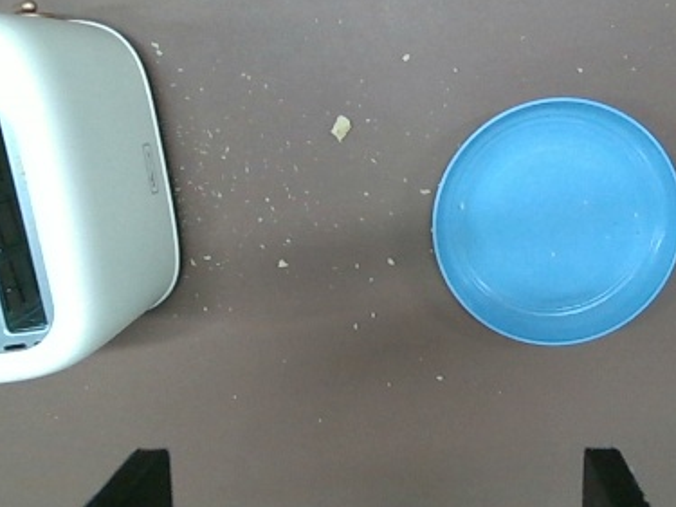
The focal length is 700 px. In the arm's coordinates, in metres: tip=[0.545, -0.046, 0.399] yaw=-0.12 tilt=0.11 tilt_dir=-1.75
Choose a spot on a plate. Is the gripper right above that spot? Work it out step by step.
Plate: at (556, 228)
Going straight down, the gripper lands at: (414, 176)
Offset right in the image ≈ 0.114 m
Offset up in the image ≈ -0.044 m
Image right, in the arm's axes = (cos(yaw), sin(yaw)) = (cos(-0.12), sin(-0.12)) = (0.993, -0.120)
Image up, in the arm's axes = (-sin(yaw), cos(yaw)) = (0.120, 0.993)
Move = offset right * image right + offset up * image up = 0.114 * (0.993, -0.120) + (-0.044) * (0.120, 0.993) = (0.108, -0.057) m
Target = tip + move = (0.545, -0.046) + (0.108, -0.057) = (0.653, -0.103) m
Distance to move = sqrt(0.108^2 + (-0.057)^2) = 0.122 m
Lined up (within 0.02 m)? 0.122 >= 0.02, so no
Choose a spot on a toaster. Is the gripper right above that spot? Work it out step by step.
Toaster: at (4, 163)
Going straight down, the gripper lands at: (414, 176)
Offset right in the image ≈ -0.248 m
Offset up in the image ≈ 0.036 m
Image right, in the arm's axes = (cos(yaw), sin(yaw)) = (cos(-0.12), sin(-0.12)) = (0.993, -0.120)
Image up, in the arm's axes = (-sin(yaw), cos(yaw)) = (0.120, 0.993)
Move = offset right * image right + offset up * image up = -0.248 * (0.993, -0.120) + 0.036 * (0.120, 0.993) = (-0.242, 0.066) m
Target = tip + move = (0.545, -0.046) + (-0.242, 0.066) = (0.303, 0.020) m
Distance to move = sqrt((-0.242)^2 + 0.066^2) = 0.251 m
Lined up (within 0.02 m)? 0.251 >= 0.02, so no
